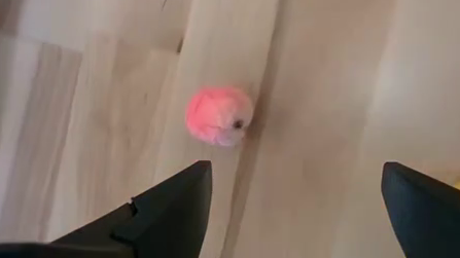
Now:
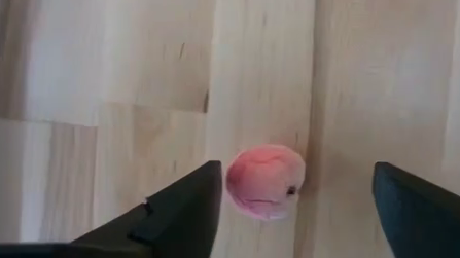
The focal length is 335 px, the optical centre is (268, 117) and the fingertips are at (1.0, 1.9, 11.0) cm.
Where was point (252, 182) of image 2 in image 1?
[207, 112]
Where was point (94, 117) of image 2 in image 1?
[81, 44]
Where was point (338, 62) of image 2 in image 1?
[295, 28]
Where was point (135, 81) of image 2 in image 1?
[122, 19]
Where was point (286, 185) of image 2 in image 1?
[234, 117]
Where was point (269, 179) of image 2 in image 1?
[220, 110]
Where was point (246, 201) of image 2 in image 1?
[199, 127]
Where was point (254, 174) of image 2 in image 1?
[209, 105]
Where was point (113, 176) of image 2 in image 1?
[91, 97]
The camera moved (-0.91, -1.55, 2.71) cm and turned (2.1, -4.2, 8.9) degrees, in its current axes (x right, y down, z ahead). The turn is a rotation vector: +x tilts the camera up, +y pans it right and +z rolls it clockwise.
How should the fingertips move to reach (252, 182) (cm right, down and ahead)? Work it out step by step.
Same point in image 1: (207, 112)
Lens distortion: small
Without the rotation = (207, 112) rotated by (-2.1, 4.2, -8.9) degrees = (233, 132)
Shift in y = 132 - 182 = -50 px
Pixels from centre = 132 - 117 = 15 px
Depth = (focal length * move down - pixels from centre * move ahead) / shift = (335 * (-1.55) - 15 * 2.71) / (-50) = (-519.25 - 40.65) / (-50) = -559.9 / (-50) = 11.2 cm
Right of the camera = (x - centre x) * depth / focal length = (252 - 268) * 11.2 / 335 = -0.5 cm
Down from the camera = (y - centre y) * depth / focal length = (182 - 117) * 11.2 / 335 = 2.2 cm
Offset = (right, down, depth) - fingertips = (-0.5, 2.2, 11.2) - (1.0, 1.9, 11.0) = (-1.5, 0.3, 0.2) cm
Would the fingertips close on that exact spot? yes
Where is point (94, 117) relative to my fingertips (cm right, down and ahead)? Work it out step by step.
Same point in image 1: (81, 44)
Lens distortion: small
Without the rotation = (81, 44) rotated by (-2.1, 4.2, -8.9) degrees = (105, 86)
Shift in y = 86 - 117 = -31 px
Pixels from centre = 86 - 117 = -31 px
Depth = (focal length * move down - pixels from centre * move ahead) / shift = (335 * (-1.55) - (-31) * 2.71) / (-31) = (-519.25 - (-84.01)) / (-31) = -435.24 / (-31) = 14.0 cm
Right of the camera = (x - centre x) * depth / focal length = (94 - 268) * 14.0 / 335 = -7.3 cm
Down from the camera = (y - centre y) * depth / focal length = (117 - 117) * 14.0 / 335 = 0.0 cm
Offset = (right, down, depth) - fingertips = (-7.3, 0.0, 14.0) - (1.0, 1.9, 11.0) = (-8.3, -1.9, 3.0) cm
Would the fingertips close on that exact spot? no
